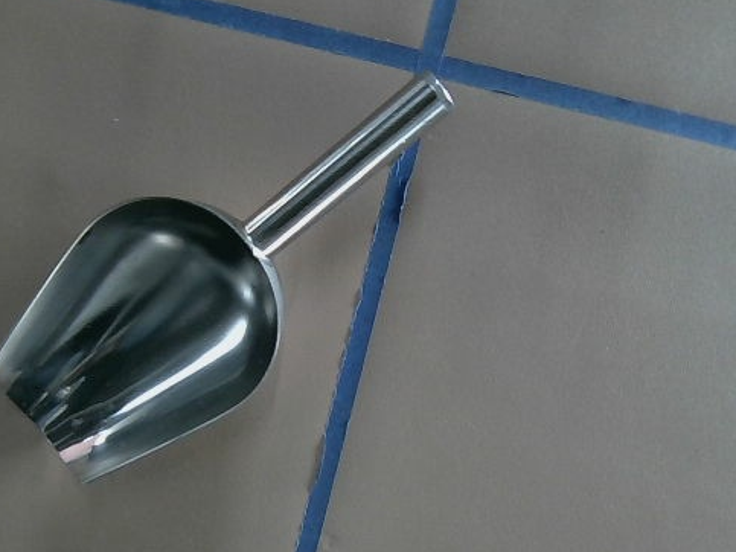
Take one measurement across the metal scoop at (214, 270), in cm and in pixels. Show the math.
True size ≈ 23.1 cm
Edges: (38, 424), (436, 77)
Apparent size = √((436 - 38)² + (424 - 77)²) = 528 px
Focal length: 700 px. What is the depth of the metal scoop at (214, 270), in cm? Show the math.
Distance = focal length · true size / apparent size = 700 · 23.1 / 528 = 30.6 cm
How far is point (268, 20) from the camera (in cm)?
31.6
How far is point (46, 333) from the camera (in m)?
0.31
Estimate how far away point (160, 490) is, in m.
0.35
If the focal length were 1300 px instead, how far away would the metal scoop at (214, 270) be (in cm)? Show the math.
Distance = focal length · true size / apparent size = 1300 · 23.1 / 528 = 56.9 cm
